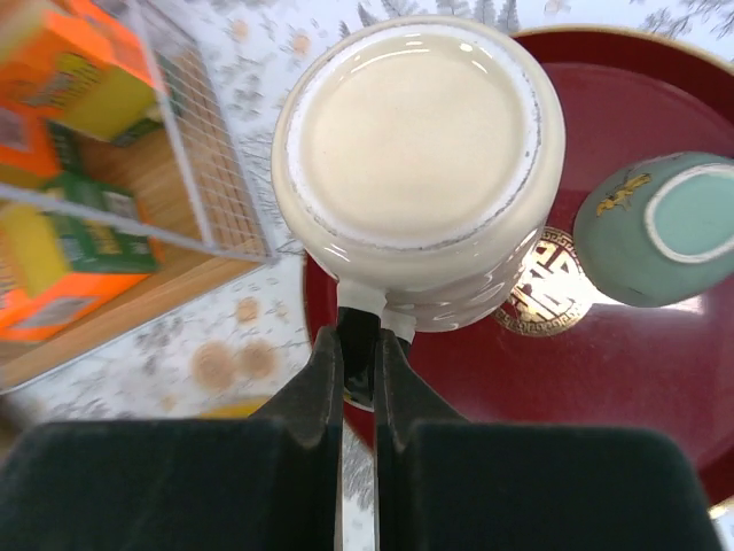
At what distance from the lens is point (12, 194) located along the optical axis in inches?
6.00

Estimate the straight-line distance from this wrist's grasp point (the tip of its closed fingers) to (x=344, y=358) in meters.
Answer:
0.04

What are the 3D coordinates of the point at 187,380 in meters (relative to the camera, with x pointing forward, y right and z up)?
(0.362, -0.145, -0.081)

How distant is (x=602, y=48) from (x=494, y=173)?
224 millimetres

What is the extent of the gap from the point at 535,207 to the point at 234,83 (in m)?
0.32

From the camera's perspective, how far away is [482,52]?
0.382 ft

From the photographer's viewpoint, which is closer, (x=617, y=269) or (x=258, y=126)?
(x=617, y=269)

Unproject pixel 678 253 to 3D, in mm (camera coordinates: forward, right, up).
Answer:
(210, 147, 13)

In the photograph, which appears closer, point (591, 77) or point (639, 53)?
point (639, 53)

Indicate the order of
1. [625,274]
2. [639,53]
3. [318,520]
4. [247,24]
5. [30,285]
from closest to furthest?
[318,520]
[625,274]
[639,53]
[30,285]
[247,24]

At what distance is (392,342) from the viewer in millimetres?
126

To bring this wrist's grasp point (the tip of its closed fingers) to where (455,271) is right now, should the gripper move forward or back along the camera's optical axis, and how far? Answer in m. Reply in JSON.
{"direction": "back", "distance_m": 0.035}

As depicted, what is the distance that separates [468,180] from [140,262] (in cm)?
29.7

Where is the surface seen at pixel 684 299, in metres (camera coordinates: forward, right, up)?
(0.243, 0.173, -0.010)

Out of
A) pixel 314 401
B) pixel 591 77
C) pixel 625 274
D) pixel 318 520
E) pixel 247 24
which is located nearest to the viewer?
pixel 318 520

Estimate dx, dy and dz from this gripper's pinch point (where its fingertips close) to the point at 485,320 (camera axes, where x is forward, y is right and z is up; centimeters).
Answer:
(14.4, 7.8, -0.7)

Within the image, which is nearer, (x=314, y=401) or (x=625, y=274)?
(x=314, y=401)

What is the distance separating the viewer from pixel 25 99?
28.7 centimetres

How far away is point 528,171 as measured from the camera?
0.11 meters

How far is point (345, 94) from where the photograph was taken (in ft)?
0.41

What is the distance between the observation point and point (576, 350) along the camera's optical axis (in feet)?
0.91

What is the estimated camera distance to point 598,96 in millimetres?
281

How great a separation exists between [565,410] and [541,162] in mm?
217

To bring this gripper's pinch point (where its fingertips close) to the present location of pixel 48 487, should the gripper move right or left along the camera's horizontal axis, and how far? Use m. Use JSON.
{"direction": "left", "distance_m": 0.021}

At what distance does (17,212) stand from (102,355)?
136 millimetres

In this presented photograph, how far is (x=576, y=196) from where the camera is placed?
0.923 ft

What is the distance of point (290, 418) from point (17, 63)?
12.00 inches
